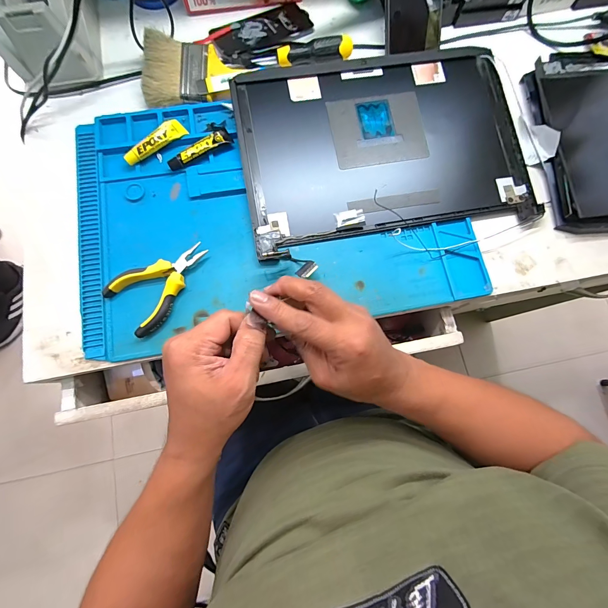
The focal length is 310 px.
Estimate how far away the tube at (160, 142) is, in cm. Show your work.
Opposite edges: (123, 158), (182, 124)
Real span across the view ≈ 8.5 cm
Span in pixels = √((182 - 123)² + (158 - 124)²) = 68 px
Depth = focal length · real span / span in pixels = 310 · 8.5 / 68 = 38.8 cm
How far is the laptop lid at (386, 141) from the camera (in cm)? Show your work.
Opposite edges: (243, 167), (516, 127)
Real span across the view ≈ 35.5 cm
Span in pixels = √((516 - 243)² + (167 - 127)²) = 276 px
Depth = focal length · real span / span in pixels = 310 · 35.5 / 276 = 39.9 cm
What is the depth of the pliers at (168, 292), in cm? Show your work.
Opposite edges: (199, 242), (137, 337)
Real span across the view ≈ 13.1 cm
Span in pixels = √((199 - 137)² + (337 - 242)²) = 113 px
Depth = focal length · real span / span in pixels = 310 · 13.1 / 113 = 35.9 cm
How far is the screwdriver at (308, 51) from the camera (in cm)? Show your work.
Opposite edges: (251, 59), (353, 47)
Real span across the view ≈ 14.3 cm
Span in pixels = √((353 - 251)² + (59 - 47)²) = 103 px
Depth = focal length · real span / span in pixels = 310 · 14.3 / 103 = 43.0 cm
